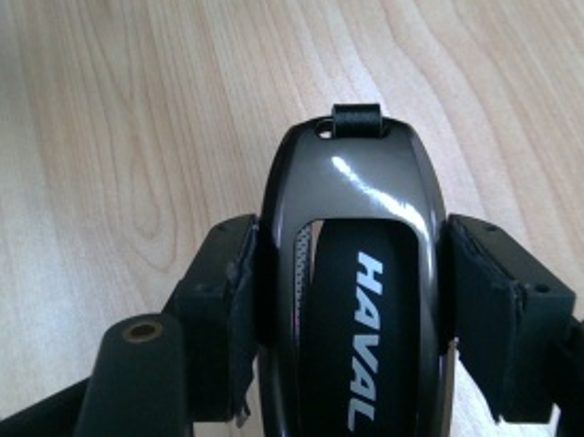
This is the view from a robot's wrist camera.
Input: Distance from camera: which is greater, the shiny black car key at (x=353, y=312) or the surface at (x=402, y=7)?
Output: surface at (x=402, y=7)
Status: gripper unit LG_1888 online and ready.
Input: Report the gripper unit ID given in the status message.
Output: LG_1888
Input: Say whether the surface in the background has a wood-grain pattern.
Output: Yes, it does.
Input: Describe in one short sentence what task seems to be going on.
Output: The gripper seems to be picking up or placing an object on the wood-grain surface.
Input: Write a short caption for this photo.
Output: A gripper holds a shiny dark HAVAL key fob above a wood-grain surface.
